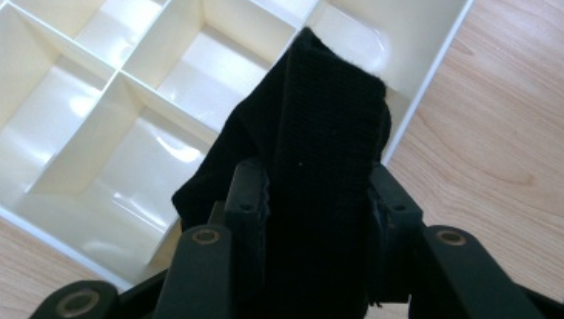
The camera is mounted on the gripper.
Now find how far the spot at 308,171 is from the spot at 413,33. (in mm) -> 157 millimeters.
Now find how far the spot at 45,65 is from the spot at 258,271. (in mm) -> 185 millimeters.
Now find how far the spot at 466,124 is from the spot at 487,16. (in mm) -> 84 millimeters.
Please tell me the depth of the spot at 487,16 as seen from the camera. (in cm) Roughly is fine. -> 24 centimeters.
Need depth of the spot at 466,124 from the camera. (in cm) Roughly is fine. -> 22 centimeters.
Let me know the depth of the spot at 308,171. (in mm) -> 79 millimeters.
